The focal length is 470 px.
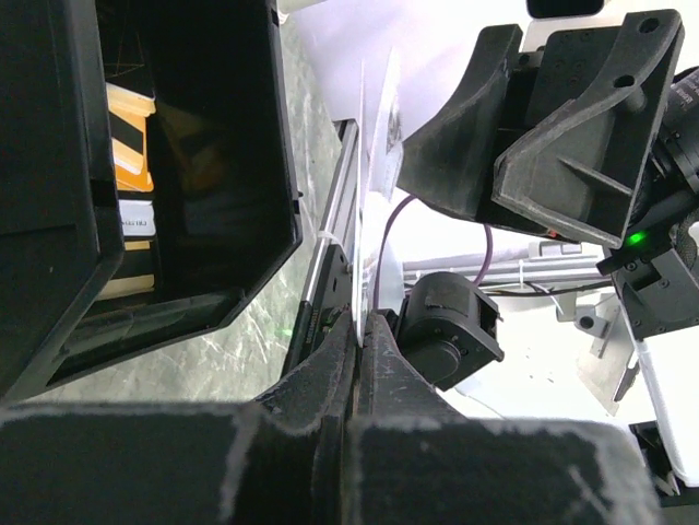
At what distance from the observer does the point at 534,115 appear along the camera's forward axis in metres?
0.225

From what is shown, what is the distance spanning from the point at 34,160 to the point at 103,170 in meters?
0.019

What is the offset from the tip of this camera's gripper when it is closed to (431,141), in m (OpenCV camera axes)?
(0.029, -0.068, 0.045)

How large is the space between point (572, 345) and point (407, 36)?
2.173 ft

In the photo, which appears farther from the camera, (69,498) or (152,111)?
(152,111)

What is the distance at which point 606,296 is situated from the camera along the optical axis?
2.594 feet

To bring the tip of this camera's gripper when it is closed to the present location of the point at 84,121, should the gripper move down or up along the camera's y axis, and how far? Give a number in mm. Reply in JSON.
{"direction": "up", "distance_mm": 53}

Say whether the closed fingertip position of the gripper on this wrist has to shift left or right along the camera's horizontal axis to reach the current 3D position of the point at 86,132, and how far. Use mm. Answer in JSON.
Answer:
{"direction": "left", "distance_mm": 69}

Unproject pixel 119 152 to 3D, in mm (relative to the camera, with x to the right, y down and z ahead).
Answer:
(-100, -48, 214)

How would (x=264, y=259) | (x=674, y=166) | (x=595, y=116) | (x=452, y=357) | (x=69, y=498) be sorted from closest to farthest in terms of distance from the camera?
(x=69, y=498)
(x=595, y=116)
(x=264, y=259)
(x=674, y=166)
(x=452, y=357)

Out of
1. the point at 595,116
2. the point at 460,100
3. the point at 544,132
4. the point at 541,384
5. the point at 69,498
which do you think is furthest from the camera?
the point at 541,384

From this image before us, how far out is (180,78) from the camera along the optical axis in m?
0.237

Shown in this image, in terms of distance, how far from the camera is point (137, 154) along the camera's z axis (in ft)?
0.735

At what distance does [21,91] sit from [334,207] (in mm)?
372

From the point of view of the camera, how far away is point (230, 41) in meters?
0.226

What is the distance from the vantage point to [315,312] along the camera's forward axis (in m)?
0.417

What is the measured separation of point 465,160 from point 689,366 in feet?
0.809

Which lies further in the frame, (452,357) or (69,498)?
(452,357)

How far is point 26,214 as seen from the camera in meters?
0.127

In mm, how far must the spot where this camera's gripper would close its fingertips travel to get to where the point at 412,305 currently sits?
236

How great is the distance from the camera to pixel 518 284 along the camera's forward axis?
2.358ft

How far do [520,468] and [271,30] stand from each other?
9.04 inches

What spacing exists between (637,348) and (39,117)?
1.180ft

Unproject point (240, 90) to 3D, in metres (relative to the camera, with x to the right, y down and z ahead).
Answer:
(-0.051, -0.081, 0.227)

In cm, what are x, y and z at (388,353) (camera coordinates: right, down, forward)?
(0.9, 2.0, 10.5)

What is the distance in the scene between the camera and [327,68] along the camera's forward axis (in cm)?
53.3

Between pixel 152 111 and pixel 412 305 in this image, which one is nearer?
pixel 152 111
